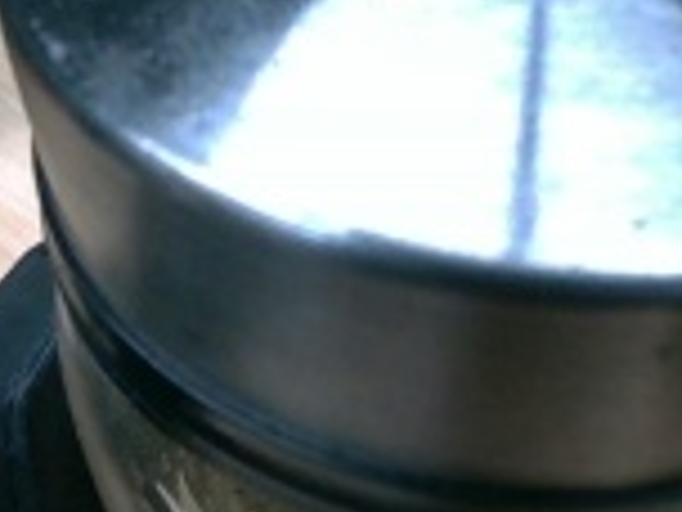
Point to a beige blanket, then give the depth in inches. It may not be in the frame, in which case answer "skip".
skip
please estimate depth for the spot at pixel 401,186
1.8 inches
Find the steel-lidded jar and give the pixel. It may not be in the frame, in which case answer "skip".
549,136
